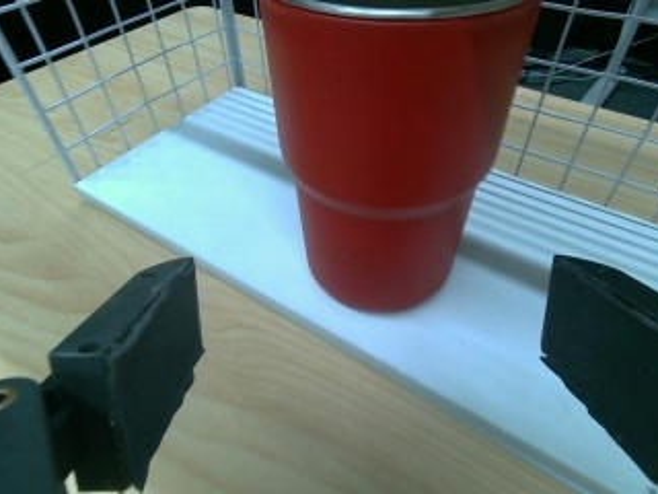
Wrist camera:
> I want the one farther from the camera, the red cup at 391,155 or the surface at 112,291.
the surface at 112,291
